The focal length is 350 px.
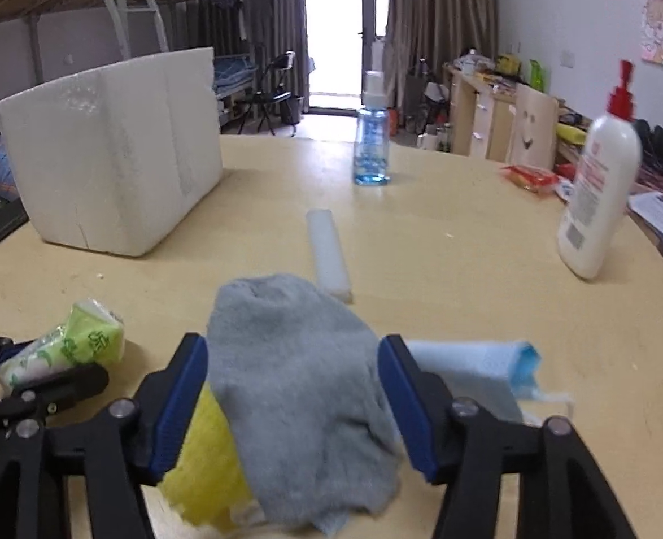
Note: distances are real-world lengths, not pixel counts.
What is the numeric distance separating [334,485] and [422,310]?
140 millimetres

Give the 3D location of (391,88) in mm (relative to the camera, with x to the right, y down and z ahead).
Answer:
(650, -1817, 3160)

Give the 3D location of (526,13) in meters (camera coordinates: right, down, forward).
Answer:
(1.589, -1.902, 1.794)

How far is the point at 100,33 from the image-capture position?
1.977 m

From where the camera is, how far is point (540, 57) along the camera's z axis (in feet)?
5.679

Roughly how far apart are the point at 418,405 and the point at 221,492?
0.083m

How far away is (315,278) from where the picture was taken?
0.835ft

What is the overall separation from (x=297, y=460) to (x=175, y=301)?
15.6 centimetres

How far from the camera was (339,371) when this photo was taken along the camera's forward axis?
143 millimetres

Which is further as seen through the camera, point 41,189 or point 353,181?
point 353,181

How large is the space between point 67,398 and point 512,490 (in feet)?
0.728

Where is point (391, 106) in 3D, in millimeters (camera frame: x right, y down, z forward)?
(651, -1648, 3238)

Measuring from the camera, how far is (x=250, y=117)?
3.196 m

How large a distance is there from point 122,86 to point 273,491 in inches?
10.26

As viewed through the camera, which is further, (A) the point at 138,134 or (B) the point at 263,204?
(B) the point at 263,204

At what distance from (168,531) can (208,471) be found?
5.1 centimetres

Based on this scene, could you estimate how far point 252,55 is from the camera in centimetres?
302.7

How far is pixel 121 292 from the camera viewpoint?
23.1 centimetres

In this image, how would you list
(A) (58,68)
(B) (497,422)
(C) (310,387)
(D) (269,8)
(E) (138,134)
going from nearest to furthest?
(B) (497,422) → (C) (310,387) → (E) (138,134) → (A) (58,68) → (D) (269,8)

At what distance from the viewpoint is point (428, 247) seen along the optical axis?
297 millimetres

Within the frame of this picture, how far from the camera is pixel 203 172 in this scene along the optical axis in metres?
0.339

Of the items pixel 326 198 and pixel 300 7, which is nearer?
pixel 326 198

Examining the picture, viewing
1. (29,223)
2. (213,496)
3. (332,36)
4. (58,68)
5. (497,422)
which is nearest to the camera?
(497,422)
